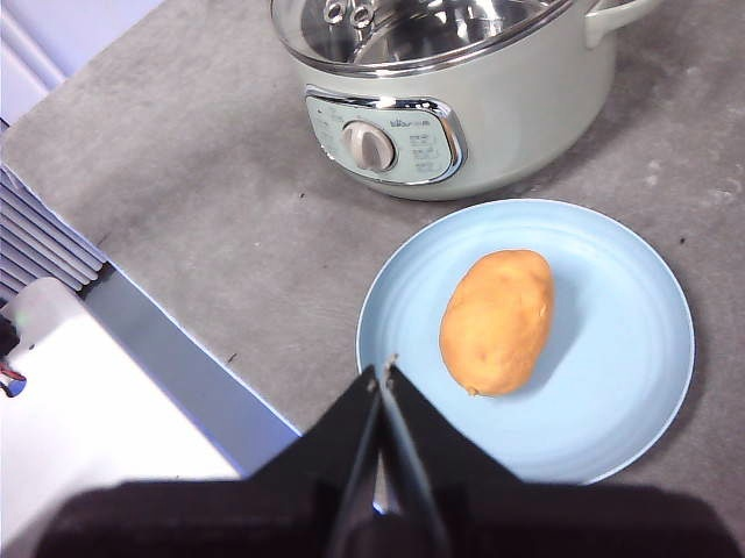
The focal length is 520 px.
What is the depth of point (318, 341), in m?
0.390
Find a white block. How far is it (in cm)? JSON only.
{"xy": [70, 395], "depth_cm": 43.2}
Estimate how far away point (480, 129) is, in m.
0.342
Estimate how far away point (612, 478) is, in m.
0.289
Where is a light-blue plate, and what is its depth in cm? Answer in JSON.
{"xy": [630, 384], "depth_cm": 30.9}
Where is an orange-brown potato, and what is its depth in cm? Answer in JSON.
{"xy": [498, 322], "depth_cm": 29.3}
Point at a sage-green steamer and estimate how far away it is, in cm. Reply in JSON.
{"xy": [513, 129], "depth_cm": 34.8}
